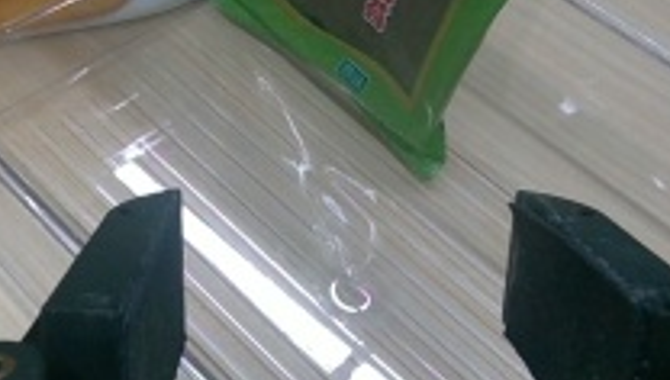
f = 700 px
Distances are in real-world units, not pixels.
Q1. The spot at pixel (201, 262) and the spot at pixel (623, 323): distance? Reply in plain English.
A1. Between the spot at pixel (201, 262) and the spot at pixel (623, 323), the distance is 162 millimeters.

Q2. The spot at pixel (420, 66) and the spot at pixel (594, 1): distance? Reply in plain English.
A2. Between the spot at pixel (420, 66) and the spot at pixel (594, 1), the distance is 158 millimeters.

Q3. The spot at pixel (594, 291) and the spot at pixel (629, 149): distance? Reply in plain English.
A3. Between the spot at pixel (594, 291) and the spot at pixel (629, 149), the distance is 225 millimeters.

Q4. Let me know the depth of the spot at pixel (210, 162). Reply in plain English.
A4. The spot at pixel (210, 162) has a depth from the camera of 242 millimeters.

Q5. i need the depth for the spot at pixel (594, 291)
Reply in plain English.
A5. The distance from the camera to the spot at pixel (594, 291) comes out to 81 millimeters.

